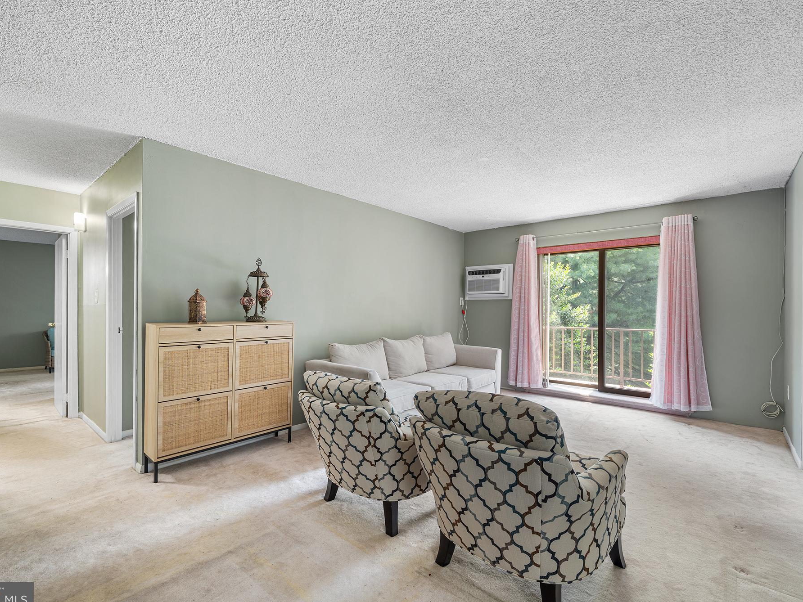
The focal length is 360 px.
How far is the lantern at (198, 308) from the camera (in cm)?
277.0
